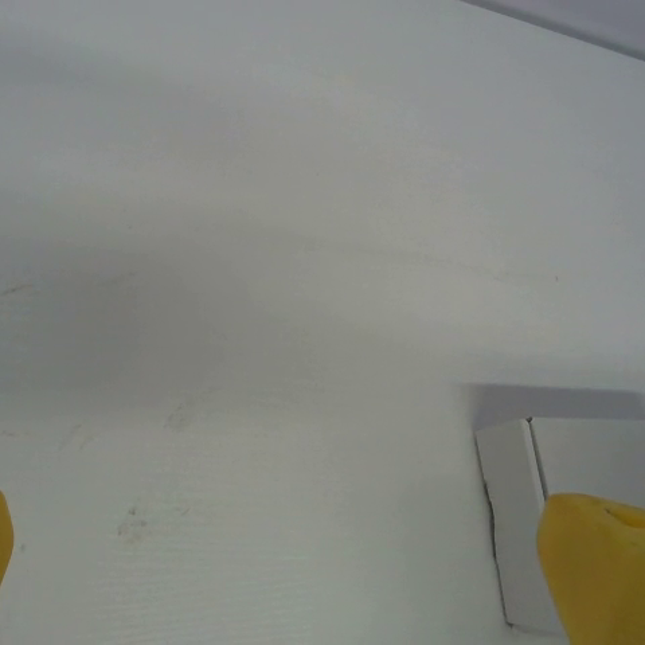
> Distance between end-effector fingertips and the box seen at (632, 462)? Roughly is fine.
11 in
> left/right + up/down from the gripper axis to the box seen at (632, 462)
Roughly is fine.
right by 8 in, down by 5 in
